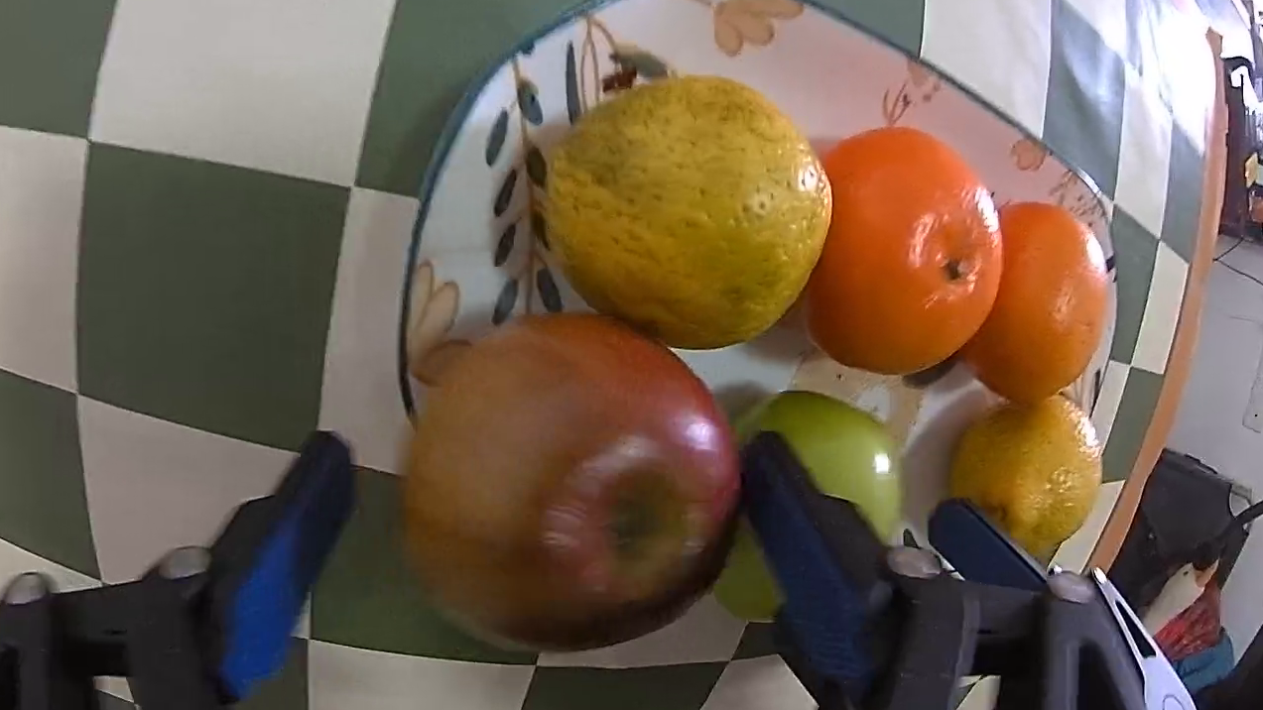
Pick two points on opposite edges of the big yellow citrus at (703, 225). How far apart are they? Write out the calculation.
True span ≈ 5.1 cm
Endpoints: (591, 108), (785, 312)
Span in the image = √((785 − 591)² + (312 − 108)²) = 282 px
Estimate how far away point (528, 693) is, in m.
0.185
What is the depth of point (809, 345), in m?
0.165
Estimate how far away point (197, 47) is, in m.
0.130
